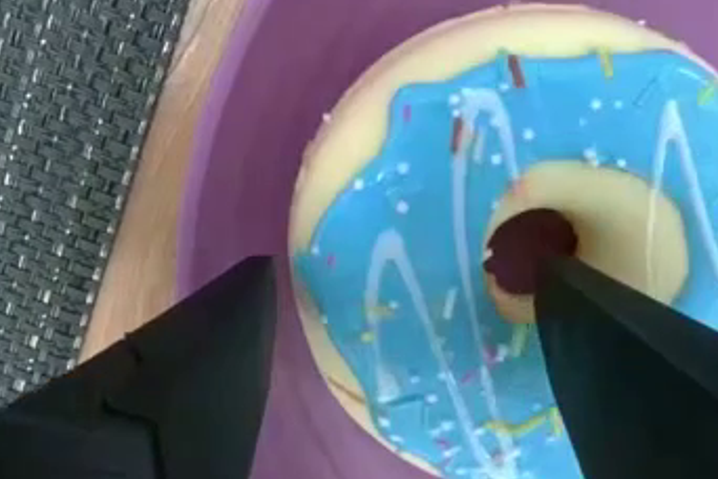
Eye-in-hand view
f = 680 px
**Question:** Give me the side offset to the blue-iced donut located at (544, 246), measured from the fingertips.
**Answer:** 2.1 cm right

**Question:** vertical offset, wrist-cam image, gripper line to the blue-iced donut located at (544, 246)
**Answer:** 0.6 cm up

